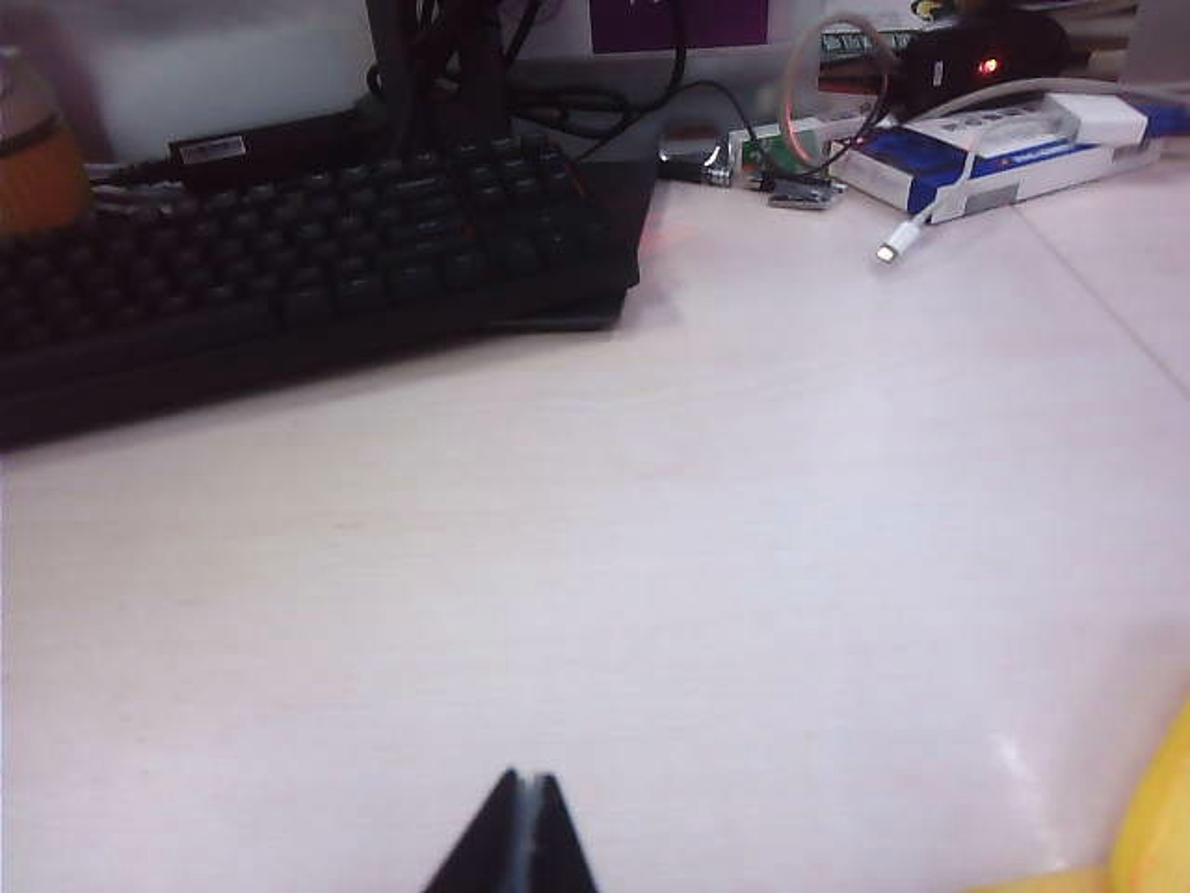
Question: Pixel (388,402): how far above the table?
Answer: 0.0 cm

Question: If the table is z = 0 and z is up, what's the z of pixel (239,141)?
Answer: 4.9 cm

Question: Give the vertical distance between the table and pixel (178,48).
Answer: 9.3 cm

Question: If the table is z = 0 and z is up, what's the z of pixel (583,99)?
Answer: 5.4 cm

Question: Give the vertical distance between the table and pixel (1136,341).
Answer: 0.0 cm

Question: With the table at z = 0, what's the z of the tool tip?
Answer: 12.0 cm

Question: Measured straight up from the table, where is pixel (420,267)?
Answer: 4.1 cm

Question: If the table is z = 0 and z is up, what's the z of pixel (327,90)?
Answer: 6.2 cm

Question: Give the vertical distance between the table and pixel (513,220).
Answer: 4.4 cm

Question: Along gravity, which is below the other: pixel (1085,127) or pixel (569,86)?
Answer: Pixel (1085,127)

